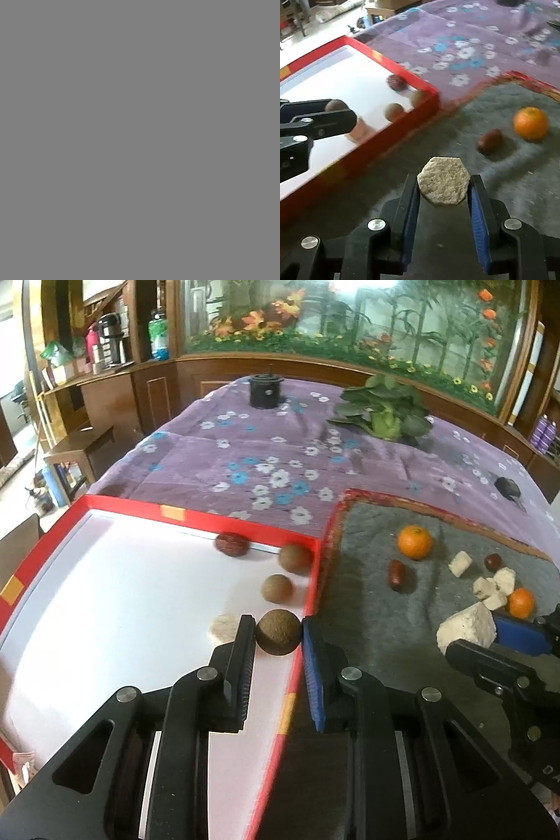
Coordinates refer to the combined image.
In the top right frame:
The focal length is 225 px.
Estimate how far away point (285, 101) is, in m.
0.142
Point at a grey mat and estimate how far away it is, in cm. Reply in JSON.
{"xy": [528, 194], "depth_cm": 17.4}
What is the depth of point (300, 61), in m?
0.327
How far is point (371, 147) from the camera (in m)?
0.201
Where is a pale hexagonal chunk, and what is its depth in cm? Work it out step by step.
Pixel: (444, 183)
Edge pixels: (417, 181), (469, 181)
Size in the image = 469 - 417 = 52 px
True size ≈ 2.6 cm
Depth = focal length * true size / size in the image = 225 * 2.6 / 52 = 11.2 cm
